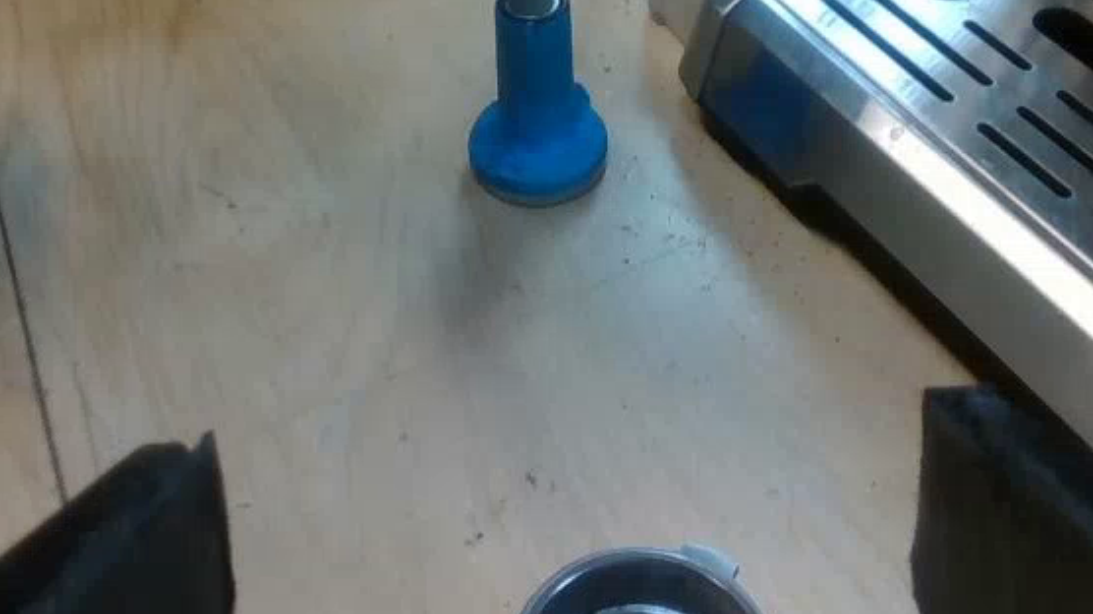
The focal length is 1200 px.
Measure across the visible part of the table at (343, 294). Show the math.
True size ≈ 24.9 cm
Edge pixels: (39, 364), (770, 198)
Apparent size = √((770 - 39)² + (364 - 198)²) = 750 px
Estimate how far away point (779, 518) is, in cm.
33.6
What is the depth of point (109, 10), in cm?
51.6
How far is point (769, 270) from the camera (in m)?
0.401
